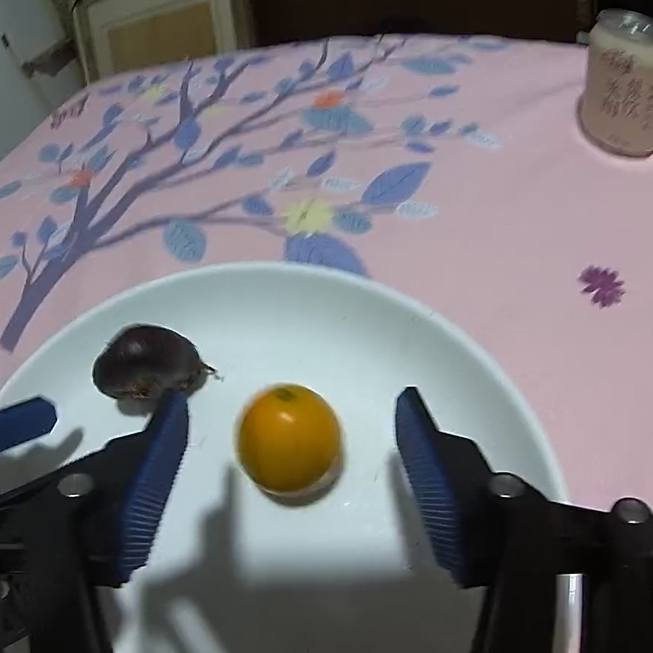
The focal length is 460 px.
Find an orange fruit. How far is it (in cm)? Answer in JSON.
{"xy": [288, 433], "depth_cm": 14.2}
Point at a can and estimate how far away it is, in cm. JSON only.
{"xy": [629, 56], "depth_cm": 20.0}
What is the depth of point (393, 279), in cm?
23.0
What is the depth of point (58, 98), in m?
1.318
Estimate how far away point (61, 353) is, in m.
0.206
